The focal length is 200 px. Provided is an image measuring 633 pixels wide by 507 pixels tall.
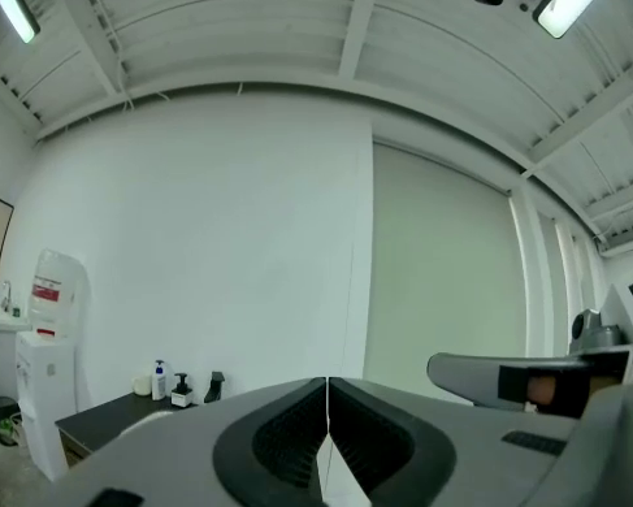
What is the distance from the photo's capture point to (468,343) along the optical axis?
96.6 cm

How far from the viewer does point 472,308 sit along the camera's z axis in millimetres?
1044

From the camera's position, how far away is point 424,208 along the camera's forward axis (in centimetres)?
124.5

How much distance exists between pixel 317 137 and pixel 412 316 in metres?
1.20

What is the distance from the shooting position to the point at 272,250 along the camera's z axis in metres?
0.87

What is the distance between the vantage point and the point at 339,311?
808 mm

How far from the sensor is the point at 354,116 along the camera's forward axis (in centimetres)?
124.2

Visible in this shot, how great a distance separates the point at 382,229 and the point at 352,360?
30.46 inches

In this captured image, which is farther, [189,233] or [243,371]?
[189,233]

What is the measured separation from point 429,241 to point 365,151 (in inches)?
27.21

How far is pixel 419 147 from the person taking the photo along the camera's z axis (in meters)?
1.40

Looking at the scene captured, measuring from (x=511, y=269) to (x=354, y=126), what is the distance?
1643 mm

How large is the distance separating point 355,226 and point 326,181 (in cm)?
29.5

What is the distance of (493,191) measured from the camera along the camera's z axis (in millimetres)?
1433

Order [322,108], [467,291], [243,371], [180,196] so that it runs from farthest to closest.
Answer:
[322,108], [467,291], [180,196], [243,371]

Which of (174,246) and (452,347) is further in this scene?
(452,347)

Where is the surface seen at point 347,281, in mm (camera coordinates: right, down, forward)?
(138, 123, 853)

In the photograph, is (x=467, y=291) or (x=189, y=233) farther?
(x=467, y=291)

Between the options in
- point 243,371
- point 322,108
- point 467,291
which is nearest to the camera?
point 243,371

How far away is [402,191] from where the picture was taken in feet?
4.16

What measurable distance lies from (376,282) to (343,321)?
355mm

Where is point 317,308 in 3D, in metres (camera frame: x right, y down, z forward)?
(0.004, 0.234, 0.805)

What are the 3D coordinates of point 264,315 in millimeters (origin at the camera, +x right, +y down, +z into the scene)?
(-220, 255, 781)
